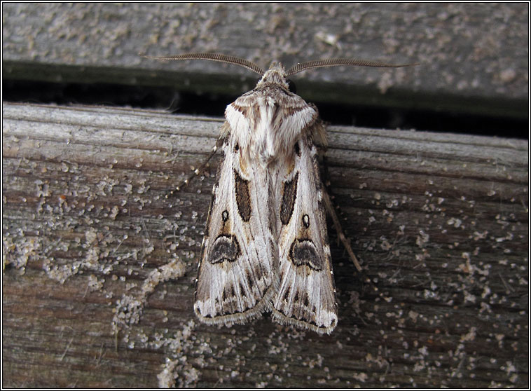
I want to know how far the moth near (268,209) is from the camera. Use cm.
3.4 centimetres
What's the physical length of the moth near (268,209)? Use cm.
2.0 centimetres
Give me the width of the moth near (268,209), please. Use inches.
0.5 inches
